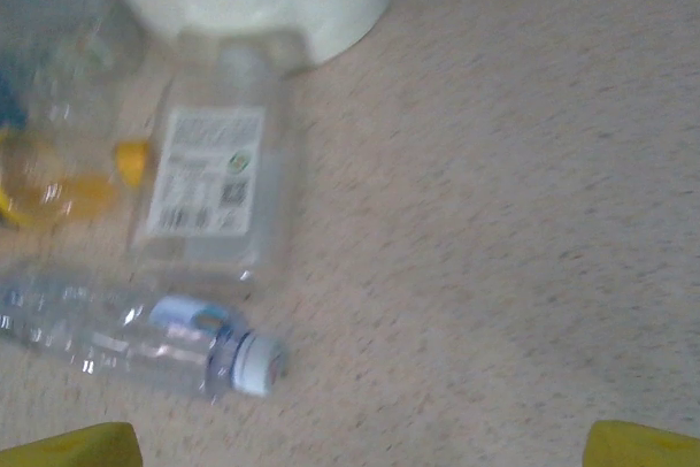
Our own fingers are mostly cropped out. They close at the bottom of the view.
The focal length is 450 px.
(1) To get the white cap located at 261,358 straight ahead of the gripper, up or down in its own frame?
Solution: Move down.
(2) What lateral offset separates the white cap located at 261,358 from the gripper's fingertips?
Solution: Something like 5.1cm to the left.
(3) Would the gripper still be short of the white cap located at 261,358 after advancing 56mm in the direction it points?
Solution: Yes
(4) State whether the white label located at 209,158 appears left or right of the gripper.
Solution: Looks like left.
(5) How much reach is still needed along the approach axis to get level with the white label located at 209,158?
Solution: 20.2cm along the approach axis.
